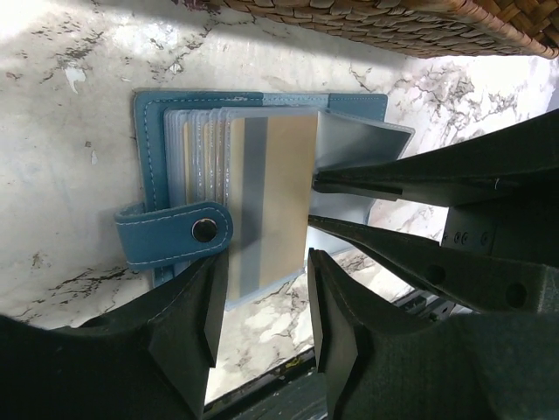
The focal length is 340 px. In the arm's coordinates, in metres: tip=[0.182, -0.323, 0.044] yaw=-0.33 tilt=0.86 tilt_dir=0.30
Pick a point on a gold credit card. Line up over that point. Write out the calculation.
Gold credit card: pixel (272, 193)
Where the gripper would land: (247, 246)
Offset right in the picture: about 0.016 m
Offset up in the picture: about 0.021 m
Picture right, in the arm's axes = (cos(yaw), sin(yaw)) = (cos(-0.33), sin(-0.33)) = (0.946, -0.324)
Picture up, in the arm's axes = (-sin(yaw), cos(yaw)) = (0.324, 0.946)
Move = offset right * picture right + offset up * picture up = 0.016 * (0.946, -0.324) + 0.021 * (0.324, 0.946) = (0.022, 0.015) m
Target = tip + move = (0.182, -0.323) + (0.022, 0.015) = (0.204, -0.308) m
Length of the move = sqrt(0.022^2 + 0.015^2) = 0.027 m
Lined up before the move (within 0.02 m)? 0.027 >= 0.02, so no
